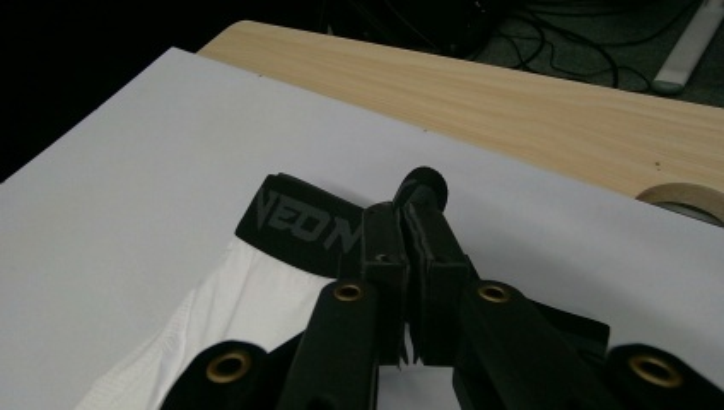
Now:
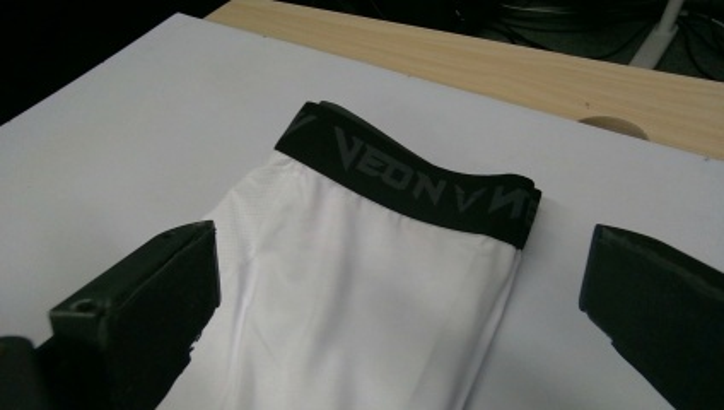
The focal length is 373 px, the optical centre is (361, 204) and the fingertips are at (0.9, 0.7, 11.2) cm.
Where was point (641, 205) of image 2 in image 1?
out of view
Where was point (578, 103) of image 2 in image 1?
[644, 162]
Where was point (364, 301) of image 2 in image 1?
out of view
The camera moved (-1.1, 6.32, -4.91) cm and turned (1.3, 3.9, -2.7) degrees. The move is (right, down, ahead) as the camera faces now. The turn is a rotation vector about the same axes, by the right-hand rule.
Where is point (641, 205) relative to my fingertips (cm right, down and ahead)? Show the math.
Match in image 1: out of view, so can't triangulate
Depth by eye ≈ 19.0 cm
Right of the camera = (x - centre x) × depth / focal length = (641 - 361) × 19.0 / 373 = 14.3 cm
Down from the camera = (y - centre y) × depth / focal length = (205 - 204) × 19.0 / 373 = 0.1 cm
Offset = (right, down, depth) - fingertips = (14.3, 0.1, 19.0) - (0.9, 0.7, 11.2) = (13.4, -0.6, 7.8) cm
Between the fingers? no
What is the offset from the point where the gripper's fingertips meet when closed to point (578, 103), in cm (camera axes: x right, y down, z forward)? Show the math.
Match in image 1: (644, 162)
Lens distortion: small
Corrected for the turn = (644, 162) rotated by (-1.3, -3.9, 2.7) degrees = (607, 184)
Parallax in y = 184 - 103 = 81 px
Pixels from centre = 184 - 204 = -20 px
Depth = (focal length × move down - pixels from centre × move ahead) / parallax = (373 × 6.32 - (-20) × (-4.91)) / 81 = (2357.36 - 98.2) / 81 = 2259.16 / 81 = 27.9 cm
Right of the camera ≈ 16.4 cm
Down from the camera ≈ -7.7 cm
Offset = (right, down, depth) - fingertips = (16.4, -7.7, 27.9) - (0.9, 0.7, 11.2) = (15.5, -8.4, 16.7) cm
Between the fingers? no
